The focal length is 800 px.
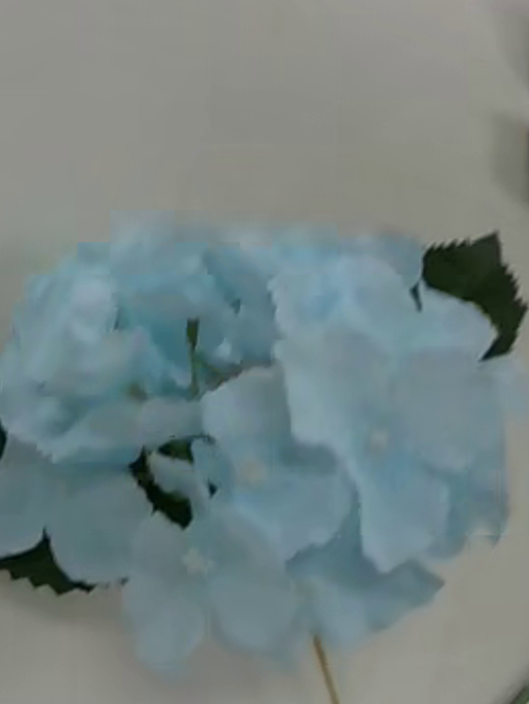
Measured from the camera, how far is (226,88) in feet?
0.993

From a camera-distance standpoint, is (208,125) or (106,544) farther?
(208,125)

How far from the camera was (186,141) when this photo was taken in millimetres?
296

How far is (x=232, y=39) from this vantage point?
11.98 inches

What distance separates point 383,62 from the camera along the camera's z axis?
0.332 m

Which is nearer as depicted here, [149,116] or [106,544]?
[106,544]

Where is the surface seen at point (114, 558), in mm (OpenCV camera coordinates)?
(-43, 60, 228)

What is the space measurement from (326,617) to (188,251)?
11.3 cm

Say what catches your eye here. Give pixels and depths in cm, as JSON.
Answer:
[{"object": "blue flower", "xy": [247, 446], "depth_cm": 19.8}]

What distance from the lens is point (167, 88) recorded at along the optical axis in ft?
0.962

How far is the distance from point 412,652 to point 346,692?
3.5 cm

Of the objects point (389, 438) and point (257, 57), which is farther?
point (257, 57)

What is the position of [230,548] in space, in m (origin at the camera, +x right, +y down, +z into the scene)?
(-0.008, 0.049, 0.195)

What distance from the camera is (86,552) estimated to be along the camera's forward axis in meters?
0.231

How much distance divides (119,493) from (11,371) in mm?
47

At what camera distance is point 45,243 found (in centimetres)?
27.4

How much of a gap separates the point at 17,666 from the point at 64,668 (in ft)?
0.052

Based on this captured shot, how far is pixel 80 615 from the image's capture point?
10.90 inches
